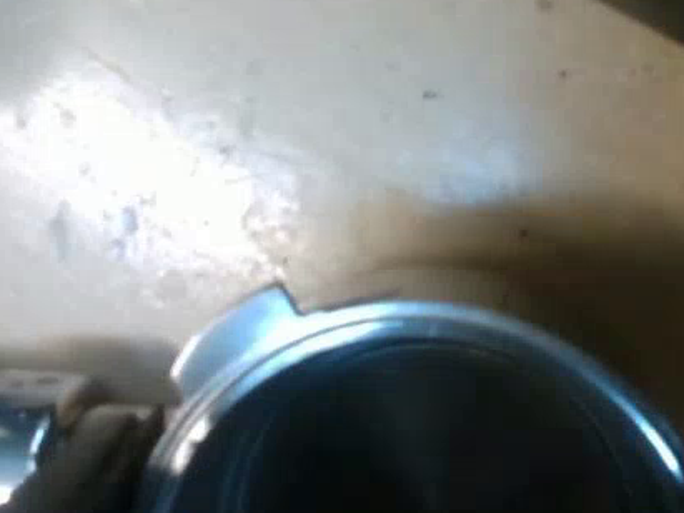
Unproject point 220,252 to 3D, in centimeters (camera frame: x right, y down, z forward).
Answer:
(-1.7, -0.1, 14.4)

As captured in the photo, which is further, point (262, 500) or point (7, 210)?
point (7, 210)

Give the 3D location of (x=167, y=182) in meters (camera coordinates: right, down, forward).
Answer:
(-0.024, -0.010, 0.144)

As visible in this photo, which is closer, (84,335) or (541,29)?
(541,29)

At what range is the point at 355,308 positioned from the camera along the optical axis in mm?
103

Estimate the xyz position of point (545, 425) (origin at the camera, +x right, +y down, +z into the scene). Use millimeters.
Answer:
(24, 20, 122)

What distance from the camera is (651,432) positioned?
3.98 inches

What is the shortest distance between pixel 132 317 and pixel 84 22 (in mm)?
42

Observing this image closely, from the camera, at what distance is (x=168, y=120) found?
0.466 ft

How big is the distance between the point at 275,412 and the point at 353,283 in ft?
0.07

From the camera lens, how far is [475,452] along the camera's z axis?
12.3cm

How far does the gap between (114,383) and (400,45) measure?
0.211ft

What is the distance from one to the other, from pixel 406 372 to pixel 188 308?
0.125 feet

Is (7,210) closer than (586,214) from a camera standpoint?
No

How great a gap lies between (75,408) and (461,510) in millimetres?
54

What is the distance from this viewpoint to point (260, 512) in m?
0.12

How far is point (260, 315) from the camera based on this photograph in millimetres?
105

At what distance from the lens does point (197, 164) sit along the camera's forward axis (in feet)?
0.47

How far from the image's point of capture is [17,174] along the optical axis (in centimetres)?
14.9

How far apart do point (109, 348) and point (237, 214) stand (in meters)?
0.03

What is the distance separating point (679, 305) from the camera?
0.13m
